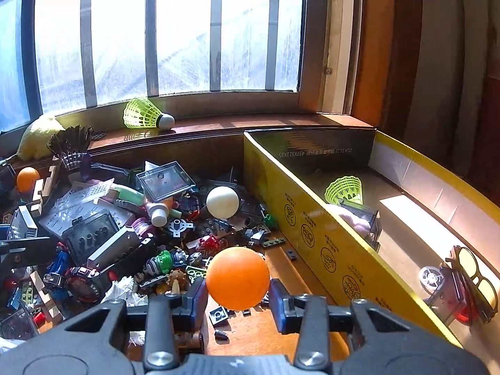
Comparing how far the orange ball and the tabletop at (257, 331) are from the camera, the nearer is the orange ball.
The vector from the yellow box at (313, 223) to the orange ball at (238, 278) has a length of 151 mm.
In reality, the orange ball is 35 mm wide.
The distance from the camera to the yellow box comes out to 259 mm.
